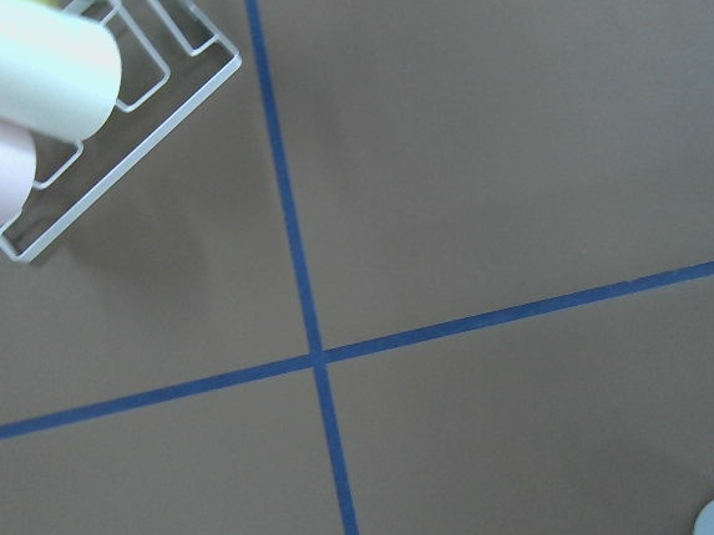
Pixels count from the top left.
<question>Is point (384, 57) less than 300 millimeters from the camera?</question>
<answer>no</answer>
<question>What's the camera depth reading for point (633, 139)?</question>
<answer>437 millimeters</answer>
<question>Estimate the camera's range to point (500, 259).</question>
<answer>428 millimeters</answer>
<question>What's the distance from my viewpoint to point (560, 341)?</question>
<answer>417 millimeters</answer>
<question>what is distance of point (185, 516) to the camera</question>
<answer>413 millimeters</answer>
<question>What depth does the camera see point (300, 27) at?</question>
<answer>463 millimeters</answer>
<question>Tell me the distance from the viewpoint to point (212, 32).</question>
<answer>456 millimeters</answer>
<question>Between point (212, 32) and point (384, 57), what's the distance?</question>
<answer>137 millimeters</answer>
